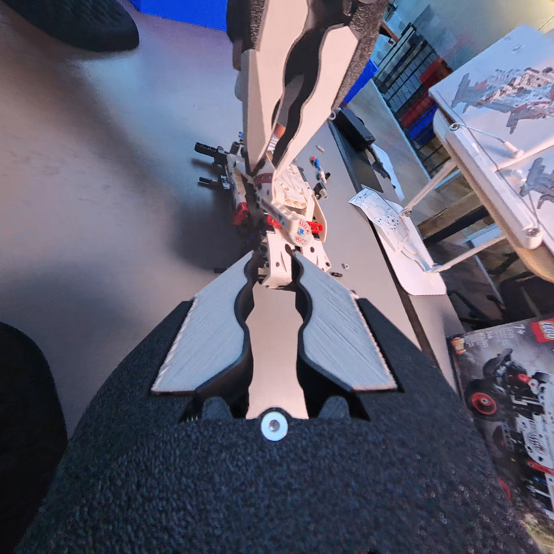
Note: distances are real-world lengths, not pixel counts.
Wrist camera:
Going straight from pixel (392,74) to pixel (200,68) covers 231.9 inches.
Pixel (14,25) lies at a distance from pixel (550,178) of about 24.2 inches.
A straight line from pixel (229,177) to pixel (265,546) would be 9.5 inches long.
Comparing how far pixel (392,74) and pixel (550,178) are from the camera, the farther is pixel (392,74).
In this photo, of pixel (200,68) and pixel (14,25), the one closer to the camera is pixel (14,25).
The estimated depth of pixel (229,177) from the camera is 9.0 inches.
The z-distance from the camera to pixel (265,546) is 1.5 inches.
